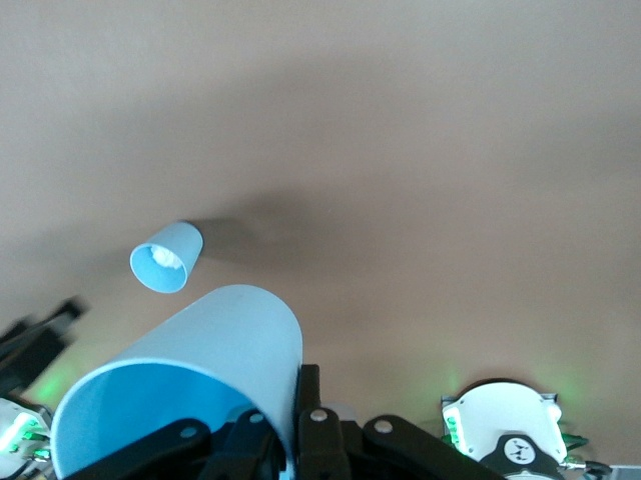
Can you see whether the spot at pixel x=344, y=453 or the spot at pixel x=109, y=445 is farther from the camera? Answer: spot at pixel x=109, y=445
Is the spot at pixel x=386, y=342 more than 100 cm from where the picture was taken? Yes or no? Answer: No.
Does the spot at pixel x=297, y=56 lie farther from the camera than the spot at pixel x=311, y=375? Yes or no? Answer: Yes.
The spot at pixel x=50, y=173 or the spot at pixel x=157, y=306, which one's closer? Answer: spot at pixel x=50, y=173
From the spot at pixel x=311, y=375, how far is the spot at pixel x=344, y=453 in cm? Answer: 5.5
